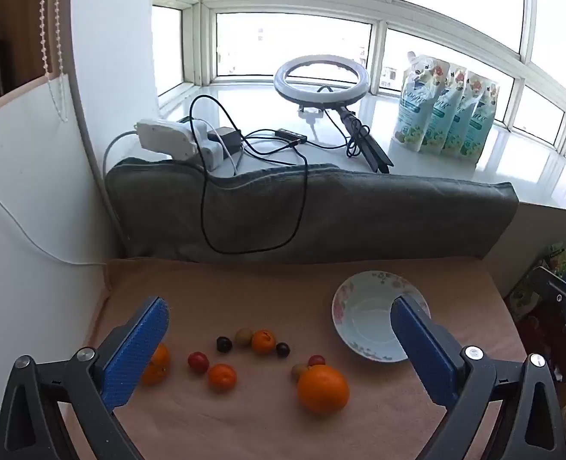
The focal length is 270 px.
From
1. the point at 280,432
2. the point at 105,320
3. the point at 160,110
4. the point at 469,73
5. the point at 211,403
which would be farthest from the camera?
the point at 160,110

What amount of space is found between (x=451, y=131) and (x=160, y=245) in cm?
69.8

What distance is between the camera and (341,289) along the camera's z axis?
1.456ft

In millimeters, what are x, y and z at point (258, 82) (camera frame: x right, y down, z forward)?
(-97, -598, 958)

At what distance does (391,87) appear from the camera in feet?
3.304

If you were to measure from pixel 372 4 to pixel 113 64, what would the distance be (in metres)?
0.943

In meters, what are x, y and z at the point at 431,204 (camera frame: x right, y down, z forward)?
(0.263, -0.042, 0.414)

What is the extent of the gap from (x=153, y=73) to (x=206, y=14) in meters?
0.505

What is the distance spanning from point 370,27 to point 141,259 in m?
1.166

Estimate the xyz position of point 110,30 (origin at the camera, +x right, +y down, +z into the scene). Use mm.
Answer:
(-314, -359, 298)

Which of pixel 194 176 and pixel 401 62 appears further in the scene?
pixel 401 62

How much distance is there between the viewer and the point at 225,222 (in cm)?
42.3

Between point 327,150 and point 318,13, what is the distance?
0.756 m

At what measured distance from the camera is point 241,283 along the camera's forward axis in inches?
18.69

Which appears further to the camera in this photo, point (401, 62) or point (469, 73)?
point (401, 62)

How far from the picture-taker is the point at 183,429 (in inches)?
10.73

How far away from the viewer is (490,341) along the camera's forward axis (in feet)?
1.208

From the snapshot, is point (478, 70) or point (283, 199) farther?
point (478, 70)

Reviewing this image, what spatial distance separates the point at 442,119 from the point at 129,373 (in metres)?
0.663

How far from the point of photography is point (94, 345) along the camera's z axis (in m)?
0.340

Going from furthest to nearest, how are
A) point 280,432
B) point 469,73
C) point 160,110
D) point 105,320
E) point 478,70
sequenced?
point 478,70 → point 160,110 → point 469,73 → point 105,320 → point 280,432

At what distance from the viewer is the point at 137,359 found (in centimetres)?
8.0

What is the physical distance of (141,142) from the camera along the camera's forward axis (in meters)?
0.395
